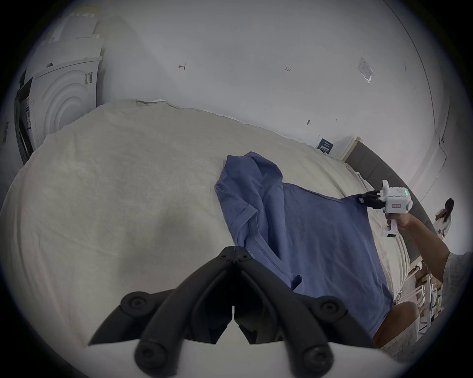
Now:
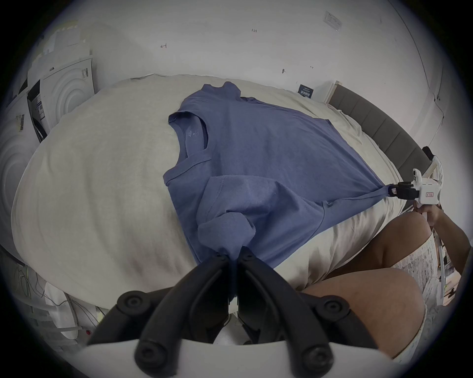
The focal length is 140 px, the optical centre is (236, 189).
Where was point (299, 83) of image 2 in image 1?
[321, 137]
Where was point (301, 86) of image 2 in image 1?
[322, 141]
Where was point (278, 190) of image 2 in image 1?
moved
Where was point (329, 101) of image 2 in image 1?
[347, 159]
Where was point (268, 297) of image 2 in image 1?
on the gripper
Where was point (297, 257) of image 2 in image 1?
out of view
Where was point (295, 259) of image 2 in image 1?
out of view
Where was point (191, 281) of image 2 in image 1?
on the gripper
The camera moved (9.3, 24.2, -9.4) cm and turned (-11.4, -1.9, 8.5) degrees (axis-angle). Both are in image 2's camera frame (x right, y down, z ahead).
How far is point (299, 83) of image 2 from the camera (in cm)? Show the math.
Match in image 1: (321, 137)
Lens distortion: too large to triangulate
Estimated depth ≈ 97.5 cm
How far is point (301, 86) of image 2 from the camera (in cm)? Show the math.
Match in image 1: (322, 141)
Lens distortion: too large to triangulate
Estimated depth ≈ 100.1 cm
